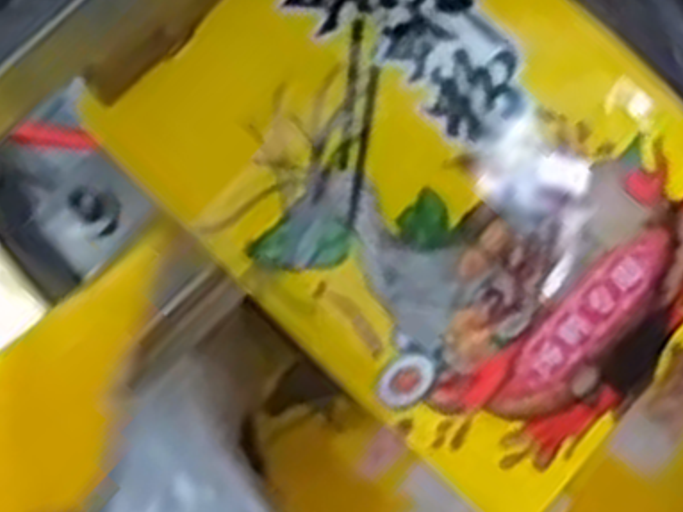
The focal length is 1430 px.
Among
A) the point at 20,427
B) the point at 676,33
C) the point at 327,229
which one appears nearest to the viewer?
the point at 20,427

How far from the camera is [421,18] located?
15.19 inches

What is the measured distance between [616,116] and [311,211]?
8.7 cm

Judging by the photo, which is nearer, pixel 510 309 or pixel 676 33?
pixel 510 309

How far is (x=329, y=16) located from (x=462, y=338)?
94mm

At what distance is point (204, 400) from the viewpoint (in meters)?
0.55

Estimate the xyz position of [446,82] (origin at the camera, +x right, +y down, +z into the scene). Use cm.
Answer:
(2.8, -4.7, 38.2)

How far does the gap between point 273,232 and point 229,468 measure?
0.19 m

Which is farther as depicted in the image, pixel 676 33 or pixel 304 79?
pixel 676 33

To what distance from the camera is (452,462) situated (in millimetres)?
385

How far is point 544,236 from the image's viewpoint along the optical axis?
384mm

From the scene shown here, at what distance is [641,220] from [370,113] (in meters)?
0.08

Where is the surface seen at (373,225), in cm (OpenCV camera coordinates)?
(0.9, -0.8, 38.3)

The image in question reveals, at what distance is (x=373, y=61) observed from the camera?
38.2 centimetres

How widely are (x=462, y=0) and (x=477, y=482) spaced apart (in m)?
0.13

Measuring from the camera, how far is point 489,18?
0.39 metres

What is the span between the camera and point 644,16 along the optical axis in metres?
0.57

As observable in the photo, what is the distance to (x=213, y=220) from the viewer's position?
378 mm

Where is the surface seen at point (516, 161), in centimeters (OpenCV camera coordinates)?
(4.7, -2.6, 38.3)

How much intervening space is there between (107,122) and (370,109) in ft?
0.23

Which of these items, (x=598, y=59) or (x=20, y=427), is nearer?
(x=20, y=427)

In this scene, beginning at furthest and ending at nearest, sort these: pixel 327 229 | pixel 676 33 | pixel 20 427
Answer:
pixel 676 33 → pixel 327 229 → pixel 20 427

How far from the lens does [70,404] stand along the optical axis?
0.947 ft
